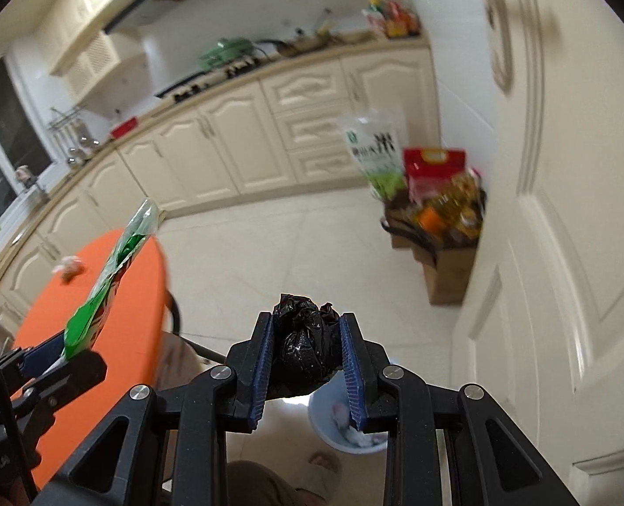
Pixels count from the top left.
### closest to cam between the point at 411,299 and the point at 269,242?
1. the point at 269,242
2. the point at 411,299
2. the point at 411,299

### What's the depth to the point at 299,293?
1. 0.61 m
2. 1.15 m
2. 1.15 m

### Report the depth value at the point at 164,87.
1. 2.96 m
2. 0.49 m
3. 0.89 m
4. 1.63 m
4. 1.63 m

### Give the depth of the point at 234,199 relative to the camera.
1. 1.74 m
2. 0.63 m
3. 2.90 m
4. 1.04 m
1. 1.74 m

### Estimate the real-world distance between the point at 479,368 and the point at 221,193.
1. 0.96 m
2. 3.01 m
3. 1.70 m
3. 1.70 m

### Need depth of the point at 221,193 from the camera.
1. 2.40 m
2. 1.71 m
2. 1.71 m

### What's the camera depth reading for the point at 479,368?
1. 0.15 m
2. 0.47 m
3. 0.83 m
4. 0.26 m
2. 0.47 m

